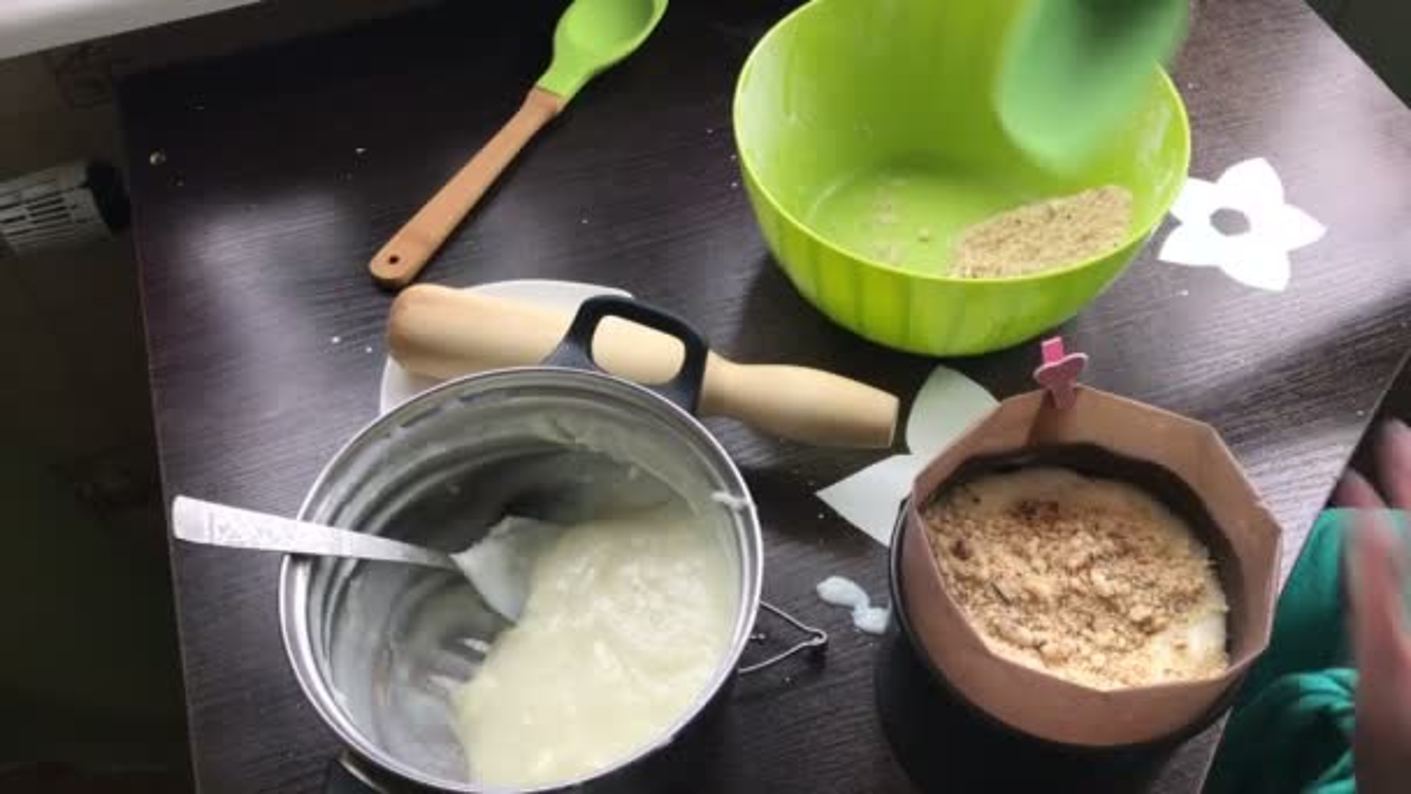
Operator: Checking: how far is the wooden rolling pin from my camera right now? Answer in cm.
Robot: 96 cm
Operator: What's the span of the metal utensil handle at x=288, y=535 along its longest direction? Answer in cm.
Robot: 12 cm
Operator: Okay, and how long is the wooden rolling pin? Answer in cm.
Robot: 26 cm
